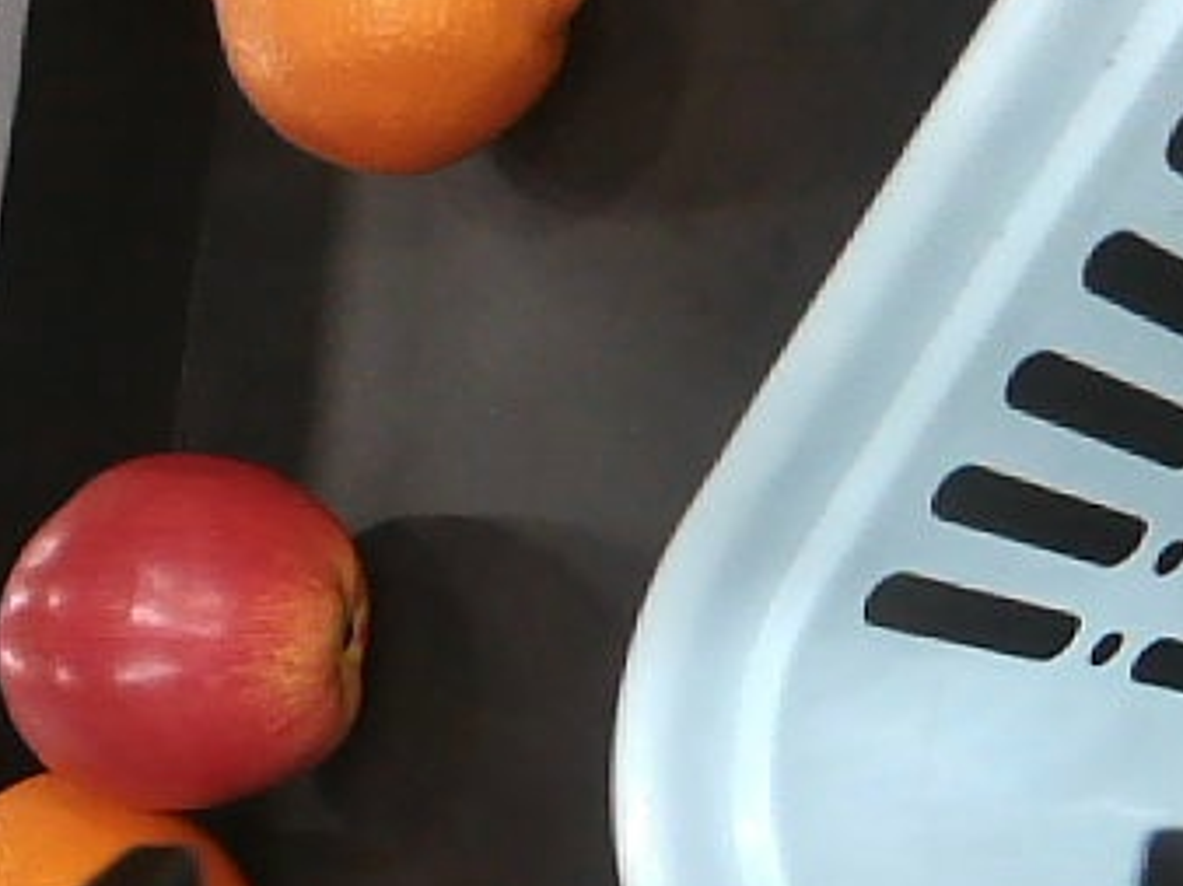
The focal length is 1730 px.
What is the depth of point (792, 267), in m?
0.396
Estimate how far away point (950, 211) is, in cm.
18.8
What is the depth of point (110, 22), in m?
0.547
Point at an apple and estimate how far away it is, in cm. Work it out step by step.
Position in the image: (180, 628)
Endpoints: (180, 453), (180, 807)
Size in the image = 807 − 453 = 354 px
Real size ≈ 9.0 cm
Depth = focal length × real size / size in the image = 1730 × 9.0 / 354 = 44.0 cm
